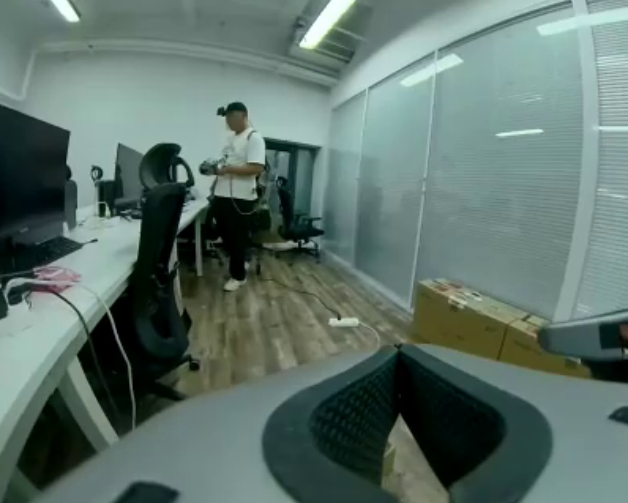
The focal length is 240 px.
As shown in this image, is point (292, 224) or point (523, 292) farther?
point (292, 224)

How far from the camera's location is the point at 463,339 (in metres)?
1.168

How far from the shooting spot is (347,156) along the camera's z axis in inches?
119.12

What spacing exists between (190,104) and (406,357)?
3962mm

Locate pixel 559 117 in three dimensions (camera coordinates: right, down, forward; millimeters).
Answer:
(1228, -717, 689)

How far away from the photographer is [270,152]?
12.641 feet

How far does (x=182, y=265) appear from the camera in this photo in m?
2.895

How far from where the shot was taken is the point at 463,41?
118.1 cm

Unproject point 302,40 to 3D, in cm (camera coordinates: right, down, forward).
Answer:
(-31.6, -247.3, 230.9)

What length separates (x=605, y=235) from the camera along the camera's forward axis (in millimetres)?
563

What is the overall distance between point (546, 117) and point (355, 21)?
9.986 ft

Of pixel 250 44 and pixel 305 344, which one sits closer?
pixel 305 344

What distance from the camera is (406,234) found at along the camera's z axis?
6.581 feet

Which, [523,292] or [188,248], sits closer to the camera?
[523,292]

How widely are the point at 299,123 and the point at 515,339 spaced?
12.786ft

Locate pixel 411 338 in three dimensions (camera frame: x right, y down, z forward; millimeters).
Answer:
(688, 666, 1626)

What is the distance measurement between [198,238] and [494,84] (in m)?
2.978

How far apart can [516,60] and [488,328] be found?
66.21 inches

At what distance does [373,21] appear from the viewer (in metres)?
2.299

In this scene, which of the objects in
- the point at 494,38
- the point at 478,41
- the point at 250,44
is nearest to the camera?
the point at 494,38

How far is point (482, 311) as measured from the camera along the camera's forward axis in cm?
105.3

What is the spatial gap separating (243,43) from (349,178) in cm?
256.6

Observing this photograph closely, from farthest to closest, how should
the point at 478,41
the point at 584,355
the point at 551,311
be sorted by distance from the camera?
1. the point at 478,41
2. the point at 551,311
3. the point at 584,355
